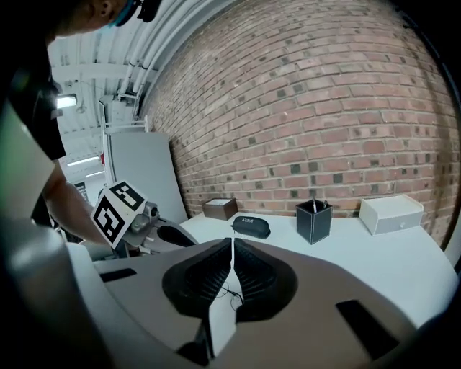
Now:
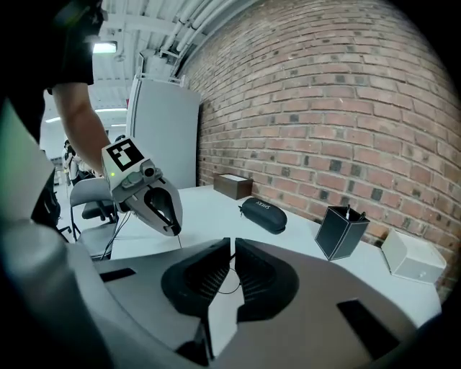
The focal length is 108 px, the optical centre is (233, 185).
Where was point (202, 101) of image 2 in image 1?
[170, 139]
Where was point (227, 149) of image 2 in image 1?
[206, 178]
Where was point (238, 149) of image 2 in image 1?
[215, 176]
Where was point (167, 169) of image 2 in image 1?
hidden
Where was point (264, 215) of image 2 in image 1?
[251, 227]
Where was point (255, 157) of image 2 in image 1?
[231, 179]
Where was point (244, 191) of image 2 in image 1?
[231, 209]
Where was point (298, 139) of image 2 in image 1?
[260, 157]
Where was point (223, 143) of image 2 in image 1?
[200, 174]
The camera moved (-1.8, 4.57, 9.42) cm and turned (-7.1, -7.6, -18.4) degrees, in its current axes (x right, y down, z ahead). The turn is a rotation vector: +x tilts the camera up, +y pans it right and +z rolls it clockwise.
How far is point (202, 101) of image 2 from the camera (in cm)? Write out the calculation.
Same point in image 1: (170, 139)
Lens distortion: too large to triangulate
Depth: about 88.2 cm
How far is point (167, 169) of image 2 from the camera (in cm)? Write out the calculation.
Same point in image 1: hidden, so can't triangulate
Depth: about 77.4 cm
